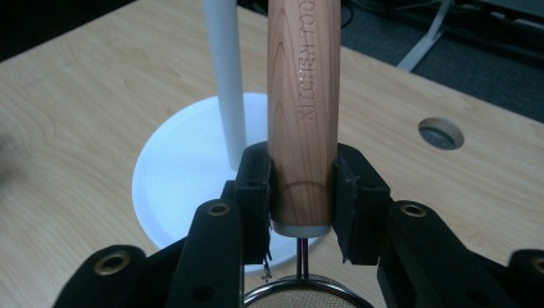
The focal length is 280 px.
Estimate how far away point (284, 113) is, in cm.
9.2
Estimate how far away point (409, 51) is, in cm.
135.4
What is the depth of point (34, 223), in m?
0.259
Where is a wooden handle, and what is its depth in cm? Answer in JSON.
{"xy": [303, 19], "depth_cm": 8.6}
